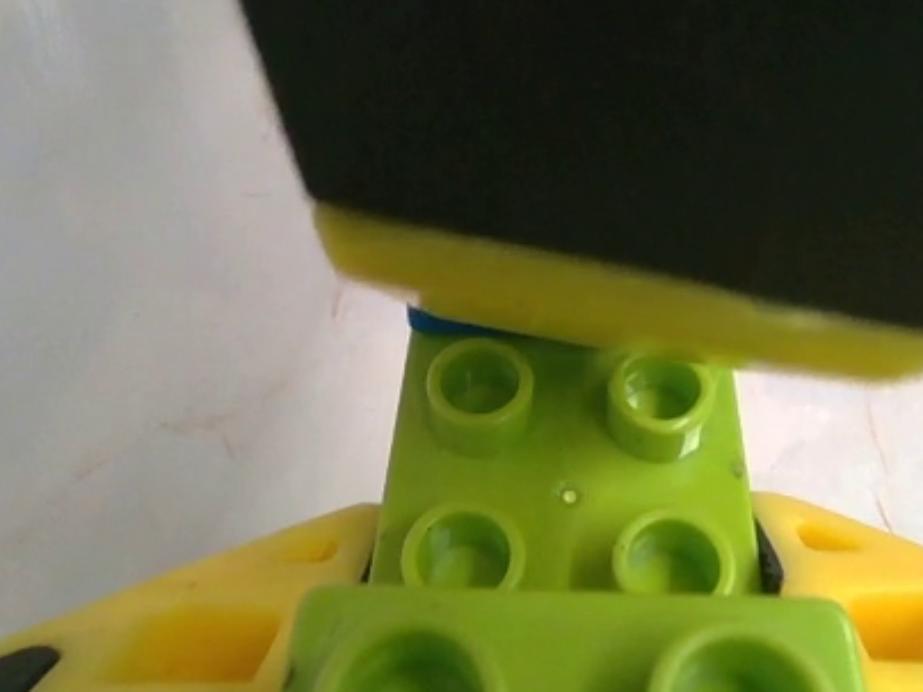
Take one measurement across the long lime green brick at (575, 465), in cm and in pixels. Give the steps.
Actual size: about 3.0 cm
Edges: (391, 458), (745, 473)
Size in pixels = sqrt((745 - 391)^2 + (473 - 458)^2) = 354 px
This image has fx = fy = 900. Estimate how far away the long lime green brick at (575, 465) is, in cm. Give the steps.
Distance from the camera = focal length * actual size / size in pixels = 900 * 3.0 / 354 = 7.6 cm
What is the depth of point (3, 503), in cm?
17.8
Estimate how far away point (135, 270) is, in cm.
22.2
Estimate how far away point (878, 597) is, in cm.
6.8
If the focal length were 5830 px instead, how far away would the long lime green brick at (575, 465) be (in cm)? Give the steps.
Distance from the camera = focal length * actual size / size in pixels = 5830 * 3.0 / 354 = 49.4 cm
